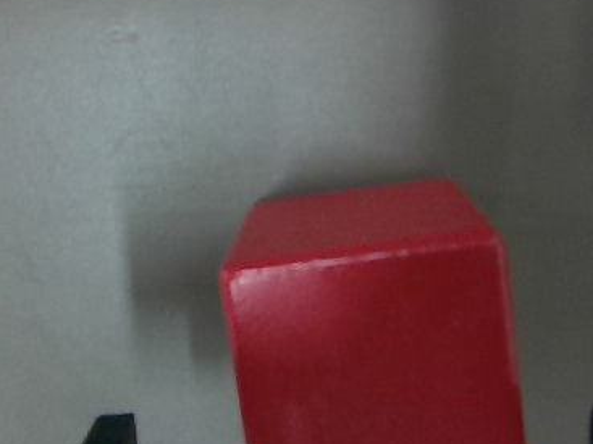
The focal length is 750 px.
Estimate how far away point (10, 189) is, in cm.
17.9
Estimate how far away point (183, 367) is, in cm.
18.5
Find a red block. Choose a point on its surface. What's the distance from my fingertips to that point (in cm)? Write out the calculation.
Where the fingertips would meet: at (358, 428), depth ≈ 16.0 cm
Red block: at (369, 301), depth ≈ 12.6 cm
Forward = object depth − fingertip depth = 12.6 − 16.0 = -3.4 cm
Right of the fingertips ≈ -0.1 cm
Down from the fingertips ≈ -3.4 cm
Distance = √(forward² + right² + down²) = √((-3.4)² + (-0.1)² + (-3.4)²) = 4.8 cm
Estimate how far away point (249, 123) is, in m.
0.175
